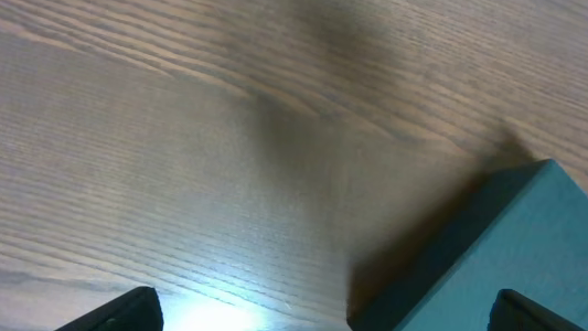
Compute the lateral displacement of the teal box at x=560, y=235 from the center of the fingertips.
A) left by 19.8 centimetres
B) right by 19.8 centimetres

B)

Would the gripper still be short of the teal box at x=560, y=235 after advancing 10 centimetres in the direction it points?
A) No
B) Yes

B)

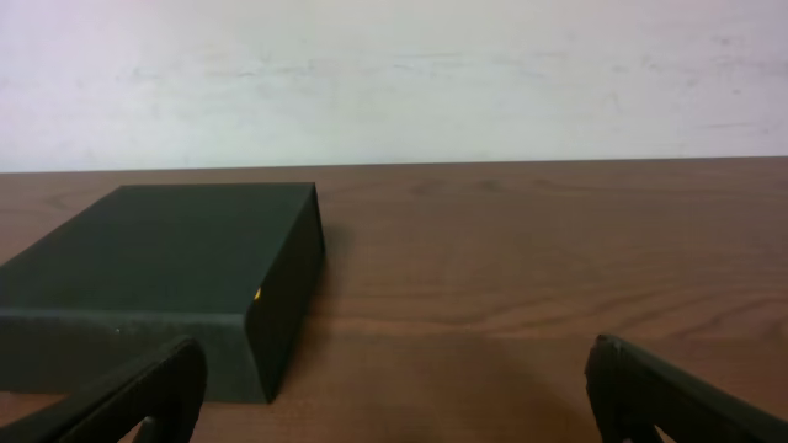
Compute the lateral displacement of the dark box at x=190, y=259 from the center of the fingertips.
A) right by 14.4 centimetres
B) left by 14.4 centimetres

B)

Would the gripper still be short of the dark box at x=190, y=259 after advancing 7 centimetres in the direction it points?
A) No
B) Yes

B)

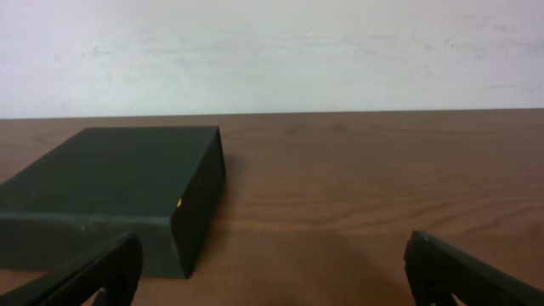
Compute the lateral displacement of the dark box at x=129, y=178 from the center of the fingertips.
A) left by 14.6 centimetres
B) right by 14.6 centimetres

A)

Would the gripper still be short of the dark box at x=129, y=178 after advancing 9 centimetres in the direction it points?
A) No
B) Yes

B)

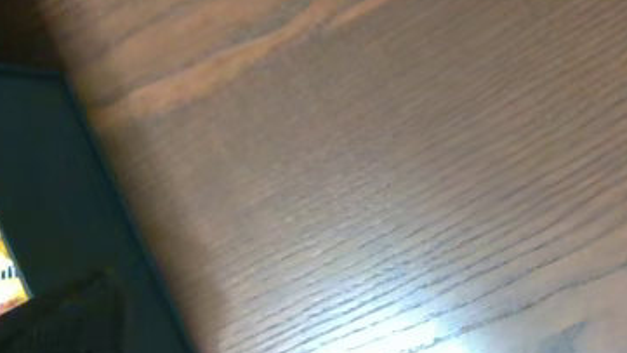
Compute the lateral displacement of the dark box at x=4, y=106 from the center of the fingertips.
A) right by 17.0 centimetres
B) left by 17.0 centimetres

B)

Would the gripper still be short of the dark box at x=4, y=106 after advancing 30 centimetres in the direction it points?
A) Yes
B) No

B)

